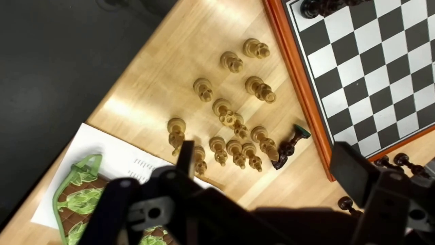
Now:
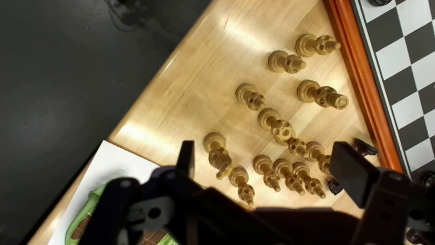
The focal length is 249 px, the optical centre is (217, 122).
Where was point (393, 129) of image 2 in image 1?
[323, 118]
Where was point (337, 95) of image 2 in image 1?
[269, 91]
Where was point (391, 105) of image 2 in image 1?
[321, 98]
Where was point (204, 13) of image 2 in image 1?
[165, 19]
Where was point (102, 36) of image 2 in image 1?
[84, 15]
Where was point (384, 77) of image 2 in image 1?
[315, 76]
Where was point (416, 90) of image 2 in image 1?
[342, 87]
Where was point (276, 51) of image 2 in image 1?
[226, 52]
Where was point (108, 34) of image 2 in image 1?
[91, 14]
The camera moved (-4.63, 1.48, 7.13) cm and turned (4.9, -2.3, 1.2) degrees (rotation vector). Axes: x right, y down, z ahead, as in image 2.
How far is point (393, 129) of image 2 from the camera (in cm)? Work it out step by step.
Same point in image 1: (323, 118)
Lens distortion: small
Corrected for the turn = (323, 118) rotated by (-4.9, 2.3, -1.2) degrees = (335, 137)
Parallax in x = 335 - 393 = -58 px
Pixels from centre = 335 - 217 = 118 px
Depth = (focal length * move right - pixels from centre * move ahead) / parallax = (249 * (-4.63) - 118 * 7.13) / (-58) = (-1152.87 - 841.34) / (-58) = -1994.21 / (-58) = 34.4 cm
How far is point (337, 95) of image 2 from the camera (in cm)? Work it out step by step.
Same point in image 1: (269, 91)
Lens distortion: small
Corrected for the turn = (269, 91) rotated by (-4.9, 2.3, -1.2) degrees = (279, 111)
Parallax in x = 279 - 337 = -58 px
Pixels from centre = 279 - 217 = 62 px
Depth = (focal length * move right - pixels from centre * move ahead) / parallax = (249 * (-4.63) - 62 * 7.13) / (-58) = (-1152.87 - 442.06) / (-58) = -1594.93 / (-58) = 27.5 cm
